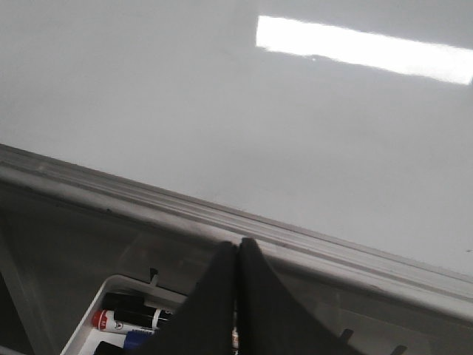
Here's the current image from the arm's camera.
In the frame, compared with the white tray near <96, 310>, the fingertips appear higher.
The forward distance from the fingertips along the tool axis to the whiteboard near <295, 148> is 9.6cm.
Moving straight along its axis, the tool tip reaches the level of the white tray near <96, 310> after 13.1cm.
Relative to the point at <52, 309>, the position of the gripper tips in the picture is higher.
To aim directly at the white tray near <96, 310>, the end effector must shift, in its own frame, down.
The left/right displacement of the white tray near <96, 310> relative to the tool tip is 11.0cm left.
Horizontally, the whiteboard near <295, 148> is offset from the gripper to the right.
